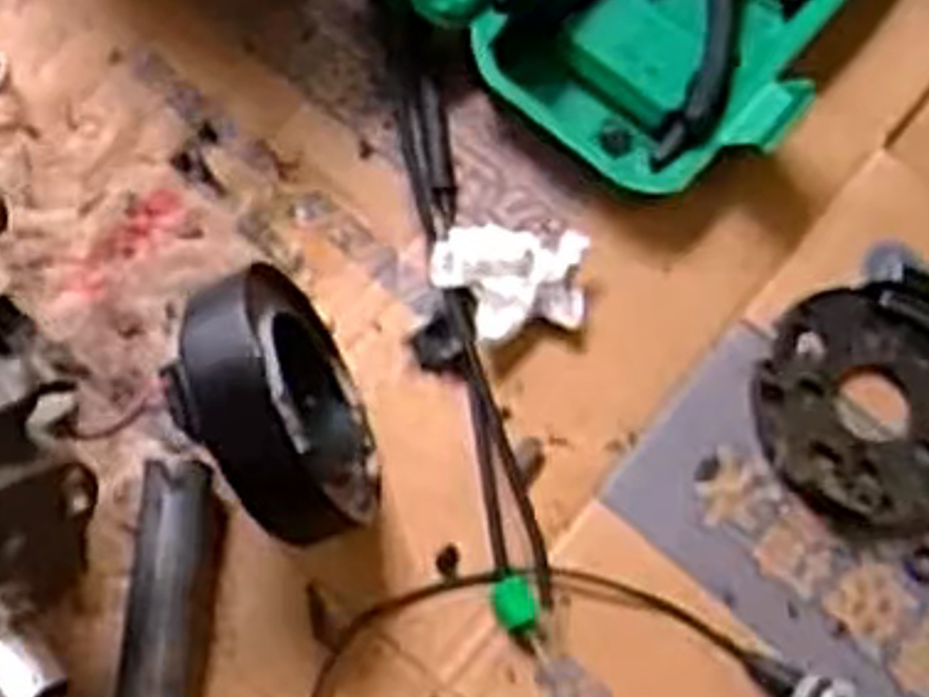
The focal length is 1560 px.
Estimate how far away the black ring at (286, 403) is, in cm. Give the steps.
Edge pixels: (210, 283), (336, 536)
Physical span ≈ 9.8 cm
Apparent span = √((336 − 210)² + (536 − 283)²) = 283 px
Depth = focal length × physical span / apparent span = 1560 × 9.8 / 283 = 54.0 cm
